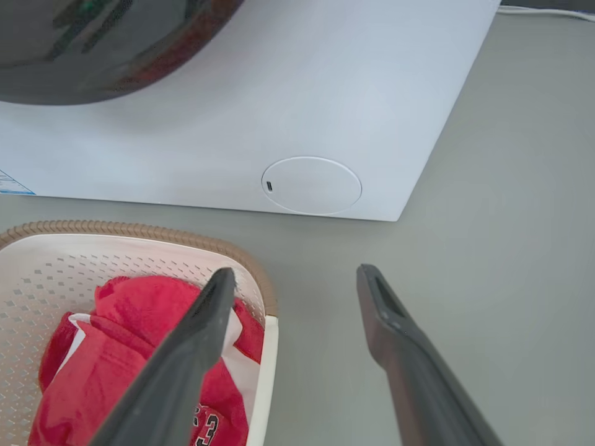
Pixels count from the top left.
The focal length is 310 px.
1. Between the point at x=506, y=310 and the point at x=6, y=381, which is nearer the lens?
Pretty sure it's the point at x=6, y=381.
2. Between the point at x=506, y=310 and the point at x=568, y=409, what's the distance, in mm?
105 millimeters
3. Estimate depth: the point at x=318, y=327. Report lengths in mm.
Depth: 347 millimeters.
